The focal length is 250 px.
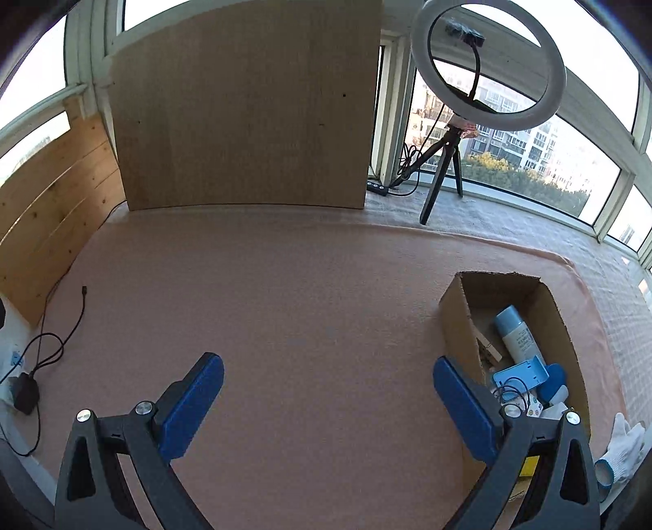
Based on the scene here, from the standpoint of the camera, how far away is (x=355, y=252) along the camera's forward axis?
37.8cm

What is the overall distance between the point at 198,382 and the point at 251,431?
0.17 m

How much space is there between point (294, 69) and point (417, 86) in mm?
259

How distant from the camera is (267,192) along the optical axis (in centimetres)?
44.3

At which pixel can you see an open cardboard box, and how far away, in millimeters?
(457, 322), 257 millimeters

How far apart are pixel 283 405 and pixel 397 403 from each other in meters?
0.12

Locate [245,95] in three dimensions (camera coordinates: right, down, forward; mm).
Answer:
(-137, -319, 323)

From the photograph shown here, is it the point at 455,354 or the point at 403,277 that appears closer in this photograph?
the point at 455,354

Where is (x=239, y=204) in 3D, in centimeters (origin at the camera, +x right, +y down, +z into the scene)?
(-17.1, -15.6, 45.9)

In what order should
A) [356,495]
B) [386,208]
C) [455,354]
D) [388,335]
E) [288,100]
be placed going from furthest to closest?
[386,208] → [288,100] → [388,335] → [455,354] → [356,495]

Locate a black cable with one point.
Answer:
(64,343)

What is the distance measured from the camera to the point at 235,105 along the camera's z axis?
1.098 ft

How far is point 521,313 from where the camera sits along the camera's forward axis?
0.30m

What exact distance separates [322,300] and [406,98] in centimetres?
41.4

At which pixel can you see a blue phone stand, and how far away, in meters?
[520, 373], 0.213 meters

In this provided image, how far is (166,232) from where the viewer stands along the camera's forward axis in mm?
405

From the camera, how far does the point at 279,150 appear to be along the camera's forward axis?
0.39 metres

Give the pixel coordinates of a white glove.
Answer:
(624, 444)

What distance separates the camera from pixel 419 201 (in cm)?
49.1

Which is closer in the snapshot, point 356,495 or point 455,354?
point 356,495

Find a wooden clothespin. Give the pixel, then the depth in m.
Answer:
[489, 350], 0.255 m

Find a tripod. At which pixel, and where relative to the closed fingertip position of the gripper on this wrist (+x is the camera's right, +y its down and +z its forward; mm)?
(446, 163), offset (220, -260, 263)

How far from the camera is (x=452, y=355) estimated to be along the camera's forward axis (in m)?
0.26
